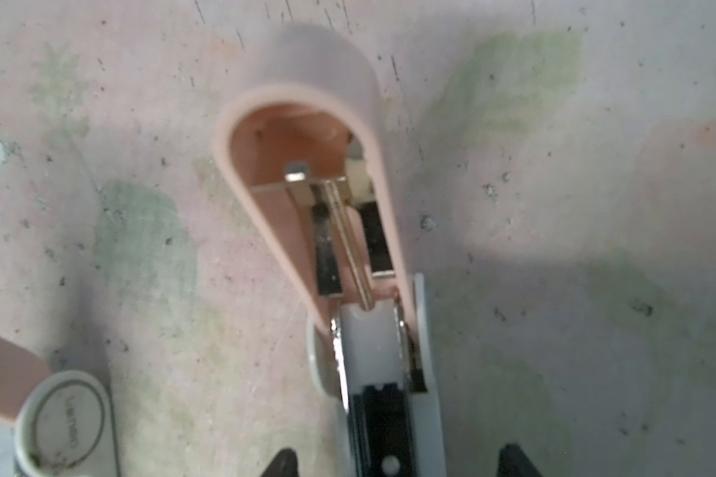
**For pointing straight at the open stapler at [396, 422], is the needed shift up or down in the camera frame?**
up

